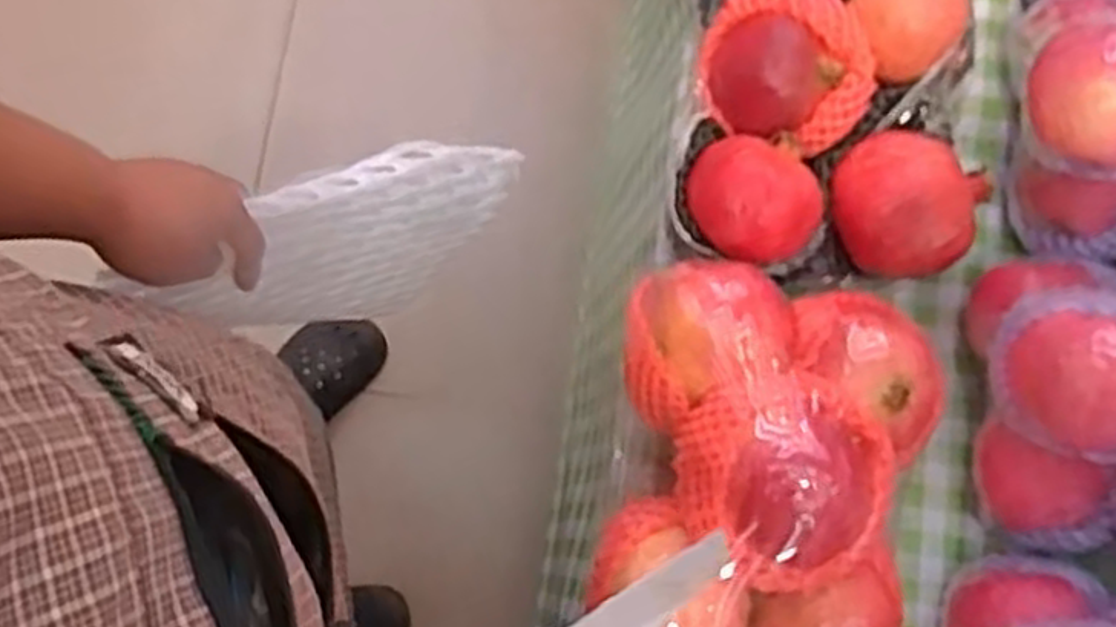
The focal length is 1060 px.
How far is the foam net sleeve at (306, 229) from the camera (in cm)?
73.6
